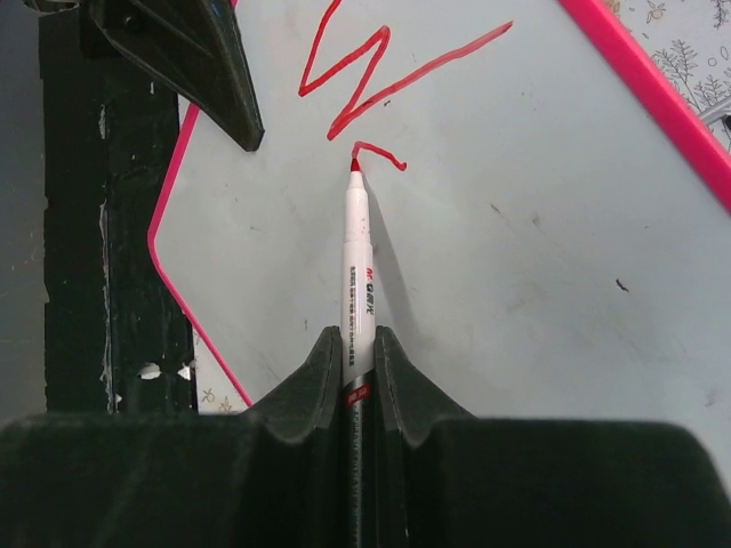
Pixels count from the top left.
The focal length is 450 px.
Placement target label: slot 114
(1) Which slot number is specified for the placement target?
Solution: The placement target is specified as slot 114.
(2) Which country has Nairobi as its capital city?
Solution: Nairobi is the capital city of Kenya.
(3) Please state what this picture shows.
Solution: The picture shows a black gripper holding a white pen with a red tip against a pale board that bears red strokes.
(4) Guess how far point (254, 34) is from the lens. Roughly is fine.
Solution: 167 mm
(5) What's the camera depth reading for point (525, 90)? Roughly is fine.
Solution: 114 mm
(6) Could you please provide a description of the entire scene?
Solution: A black gripper holds a white pen upright in the view, with its red tip touching a pale board edged in pink. Red zigzag lines have been drawn on the board near the tip. A dark, worn surface with chipped edges is visible on the left, and a pale material with fine plant-like drawings appears at the upper right.
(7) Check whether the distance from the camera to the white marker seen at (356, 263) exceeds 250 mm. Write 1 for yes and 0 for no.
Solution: 0
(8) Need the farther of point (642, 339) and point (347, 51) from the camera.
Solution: Point (347, 51)
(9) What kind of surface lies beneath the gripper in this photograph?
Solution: The surface is a flat, whitish board with some dark smudges and a brightly coloured border.
